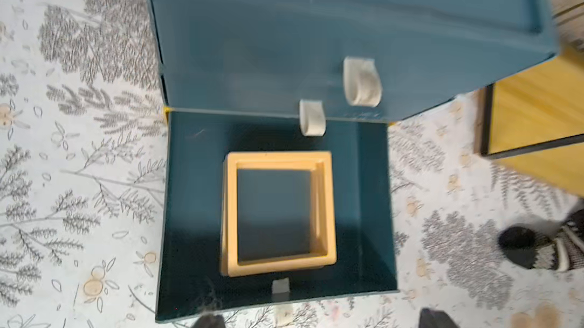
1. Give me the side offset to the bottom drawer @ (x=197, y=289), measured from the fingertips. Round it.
10 cm to the left
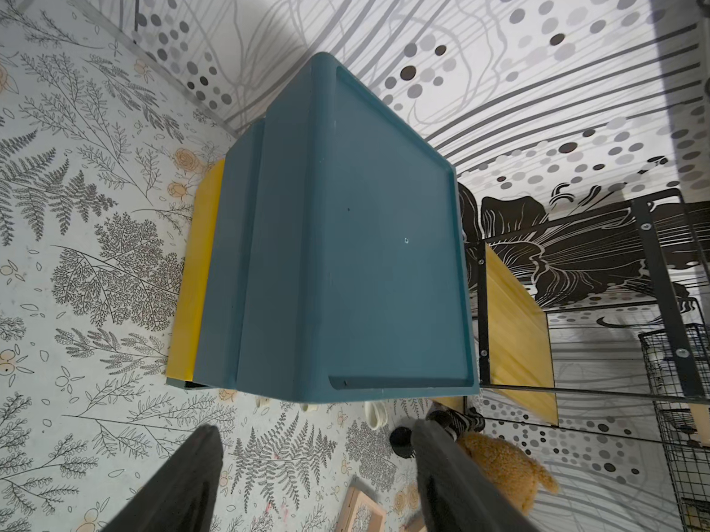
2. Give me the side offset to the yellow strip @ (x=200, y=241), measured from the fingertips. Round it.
11 cm to the left
